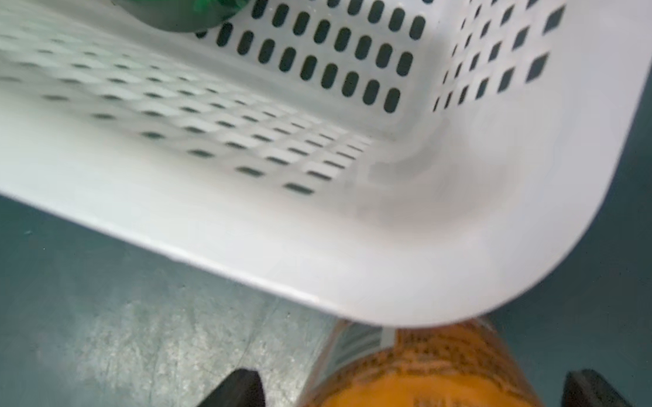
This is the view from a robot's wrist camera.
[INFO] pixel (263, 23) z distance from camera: 17.4 cm
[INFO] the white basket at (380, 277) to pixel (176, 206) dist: 3.5 cm
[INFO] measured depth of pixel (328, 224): 6.7 cm
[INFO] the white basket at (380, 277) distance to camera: 6.6 cm
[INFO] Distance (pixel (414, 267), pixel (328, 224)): 1.6 cm
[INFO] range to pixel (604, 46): 5.8 cm
